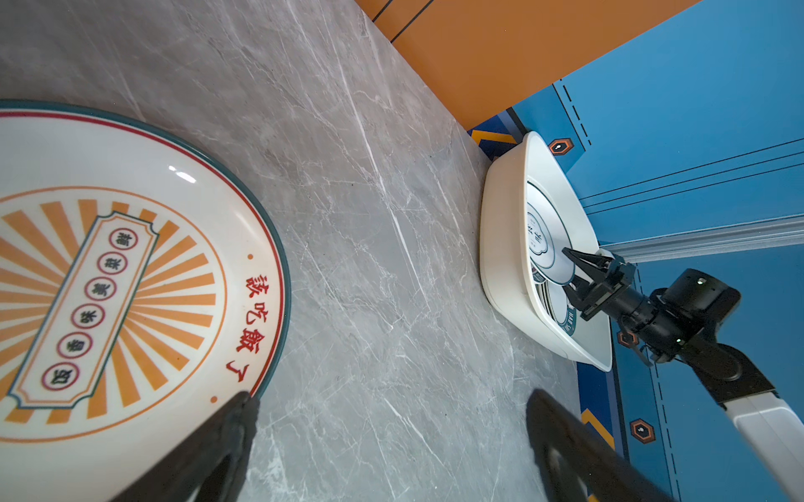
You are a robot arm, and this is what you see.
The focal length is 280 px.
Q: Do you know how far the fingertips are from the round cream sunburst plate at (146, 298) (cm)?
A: 17 cm
